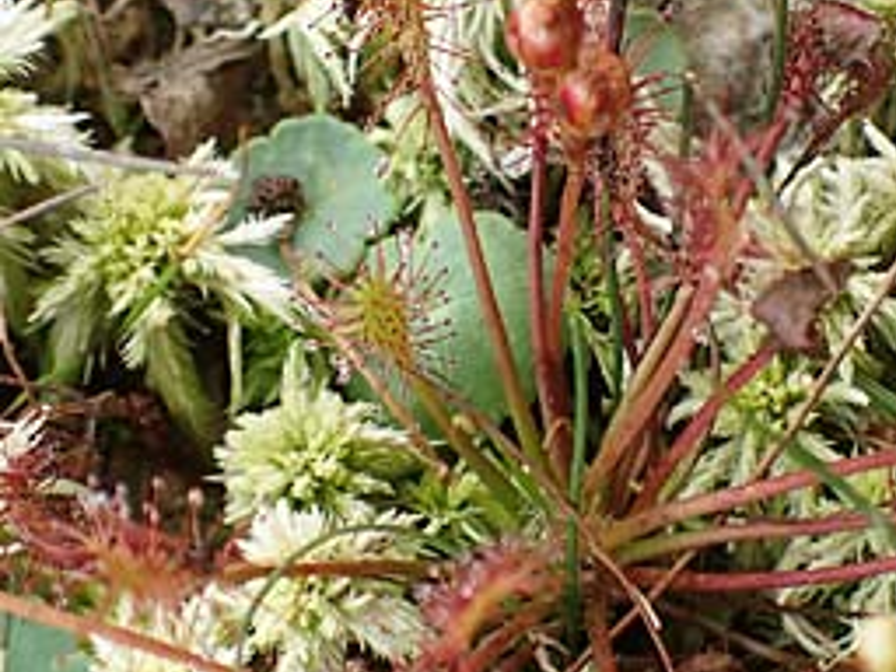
Judging from the image, how far is the reddish stem seen at (544, 320) from the surface at (855, 218)?
2.4 centimetres.
How far does the camera sit from the reddish stem seen at (544, 320)?
18.2 centimetres.
Distance of the surface at (85, 278) from the lens?
19.8 centimetres.
Need depth of the surface at (855, 218) from the camera.
19.5 centimetres.
